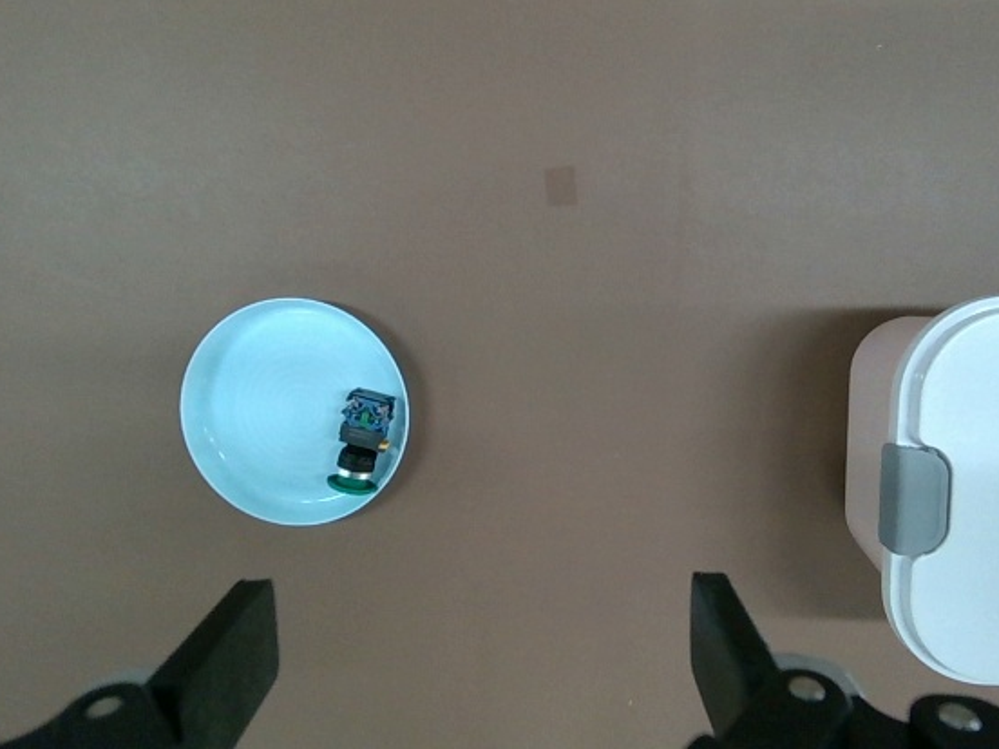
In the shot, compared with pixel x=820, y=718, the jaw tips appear higher.
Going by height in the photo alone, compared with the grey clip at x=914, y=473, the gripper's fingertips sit lower.
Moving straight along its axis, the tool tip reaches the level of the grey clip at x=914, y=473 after 239 millimetres.
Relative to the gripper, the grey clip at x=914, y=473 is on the right.
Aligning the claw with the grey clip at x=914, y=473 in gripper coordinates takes 233 millimetres right and 47 millimetres down.
